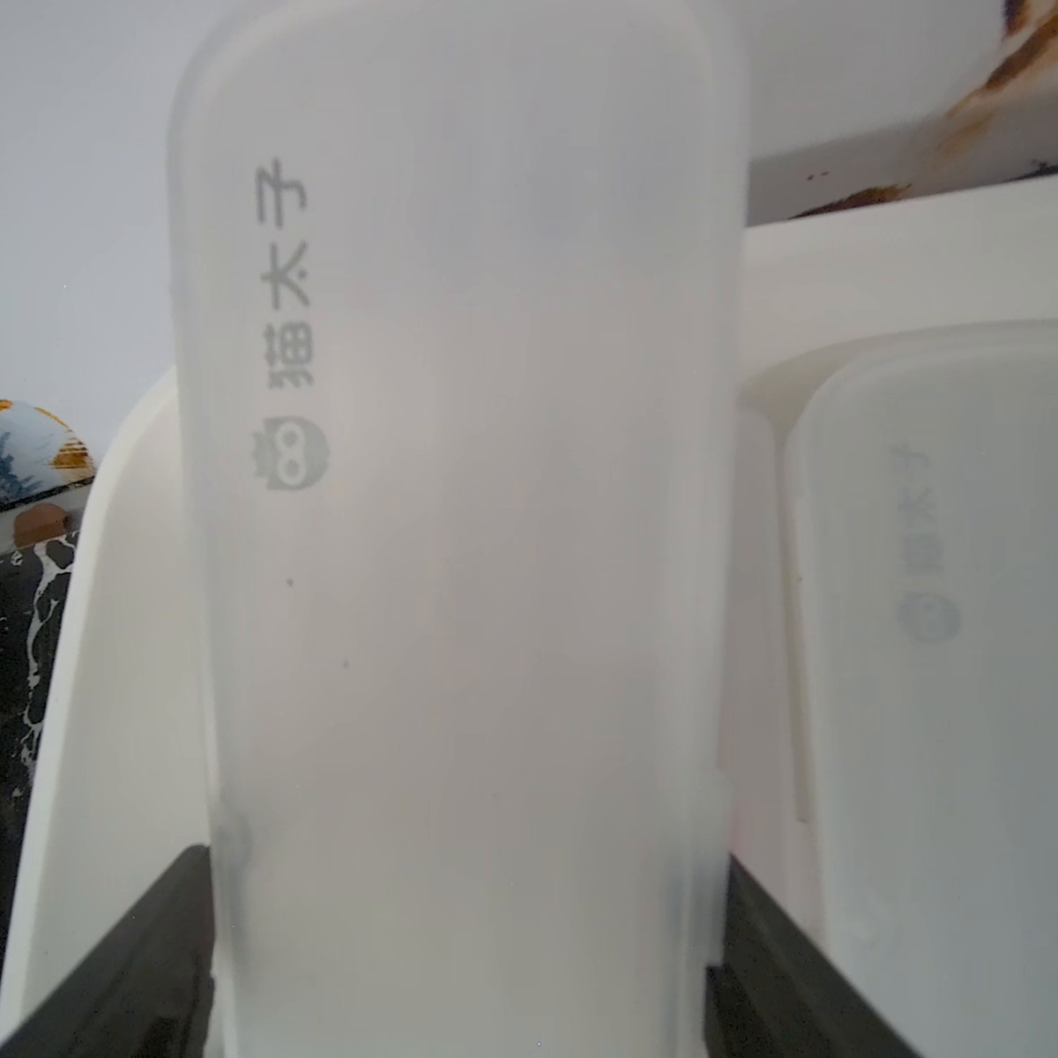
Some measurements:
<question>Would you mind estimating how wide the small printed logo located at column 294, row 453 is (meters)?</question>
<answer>Just about 0.012 m.</answer>
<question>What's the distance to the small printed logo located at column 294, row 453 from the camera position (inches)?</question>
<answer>About 3.5 in from the camera.</answer>
